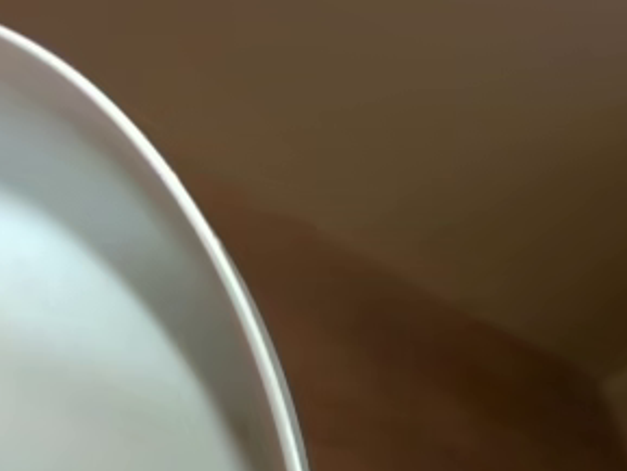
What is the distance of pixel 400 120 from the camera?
0.605m

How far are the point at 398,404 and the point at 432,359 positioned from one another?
10.1cm

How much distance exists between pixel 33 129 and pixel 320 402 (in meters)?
0.430

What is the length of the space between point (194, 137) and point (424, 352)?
0.298m

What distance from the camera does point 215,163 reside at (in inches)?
24.23

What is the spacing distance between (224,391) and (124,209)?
3.6 centimetres

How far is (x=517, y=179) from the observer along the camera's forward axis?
2.181ft

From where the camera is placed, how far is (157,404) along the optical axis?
0.402 ft

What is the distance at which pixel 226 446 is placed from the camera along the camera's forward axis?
11.5 centimetres

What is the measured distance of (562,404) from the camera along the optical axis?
81.3 cm

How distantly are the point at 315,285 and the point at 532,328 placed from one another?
0.333 meters

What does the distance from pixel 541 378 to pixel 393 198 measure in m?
0.319

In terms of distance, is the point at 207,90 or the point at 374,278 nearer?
the point at 207,90

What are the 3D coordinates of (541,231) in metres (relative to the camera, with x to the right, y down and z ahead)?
(0.232, -0.004, 0.718)

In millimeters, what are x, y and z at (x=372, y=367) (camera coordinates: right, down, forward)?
(51, 115, 605)

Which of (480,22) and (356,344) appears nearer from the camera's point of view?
(480,22)

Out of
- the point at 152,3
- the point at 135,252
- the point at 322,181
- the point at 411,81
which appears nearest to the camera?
the point at 135,252

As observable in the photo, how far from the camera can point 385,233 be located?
697 mm

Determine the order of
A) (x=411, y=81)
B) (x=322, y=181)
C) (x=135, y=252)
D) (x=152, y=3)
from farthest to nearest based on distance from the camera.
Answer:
(x=322, y=181) → (x=411, y=81) → (x=152, y=3) → (x=135, y=252)

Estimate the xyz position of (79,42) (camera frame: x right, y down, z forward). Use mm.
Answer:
(-172, -141, 525)

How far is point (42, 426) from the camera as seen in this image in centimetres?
13.6

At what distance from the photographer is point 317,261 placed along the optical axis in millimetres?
655
